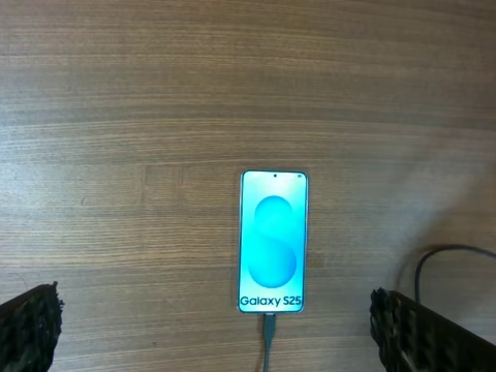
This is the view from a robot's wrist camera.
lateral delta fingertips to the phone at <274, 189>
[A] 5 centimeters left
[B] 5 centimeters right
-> [B]
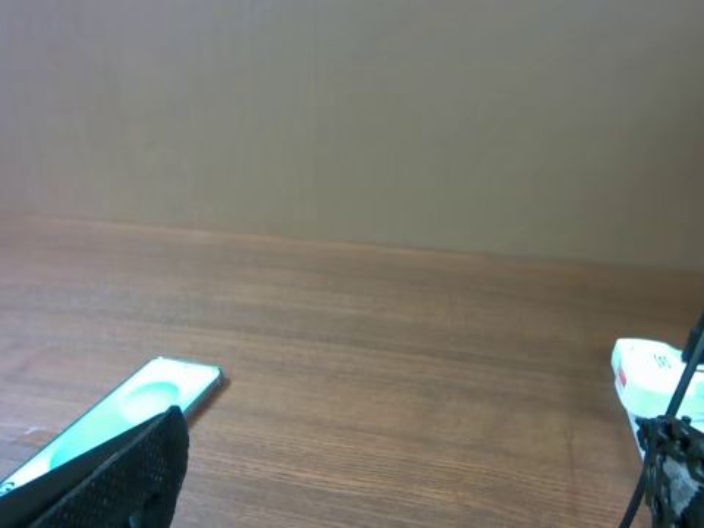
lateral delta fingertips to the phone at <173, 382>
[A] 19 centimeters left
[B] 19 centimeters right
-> [A]
